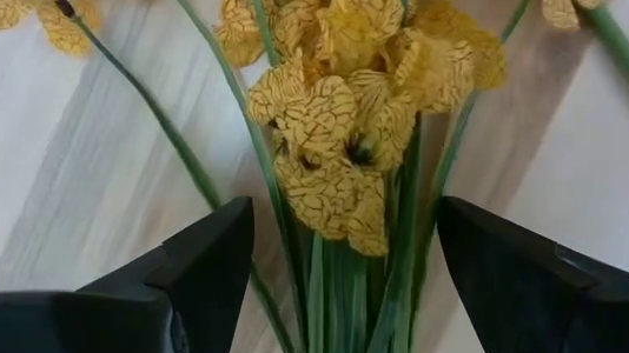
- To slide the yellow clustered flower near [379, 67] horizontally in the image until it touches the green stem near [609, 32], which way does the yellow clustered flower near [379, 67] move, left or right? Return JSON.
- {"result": "right"}
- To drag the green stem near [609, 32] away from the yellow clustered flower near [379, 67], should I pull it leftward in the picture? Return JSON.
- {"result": "no"}
